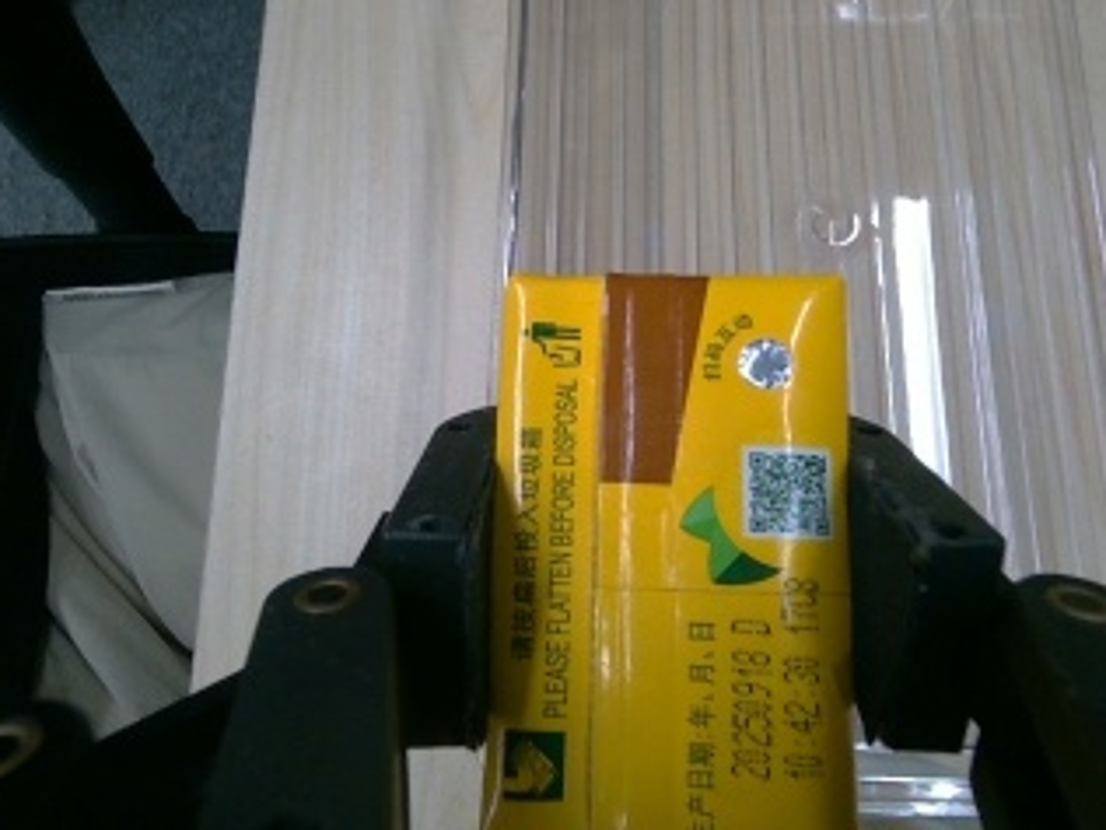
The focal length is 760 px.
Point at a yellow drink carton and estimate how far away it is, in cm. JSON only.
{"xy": [670, 555], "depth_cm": 7.0}
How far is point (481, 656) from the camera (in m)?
0.070
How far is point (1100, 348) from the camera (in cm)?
19.9
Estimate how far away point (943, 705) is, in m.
0.069
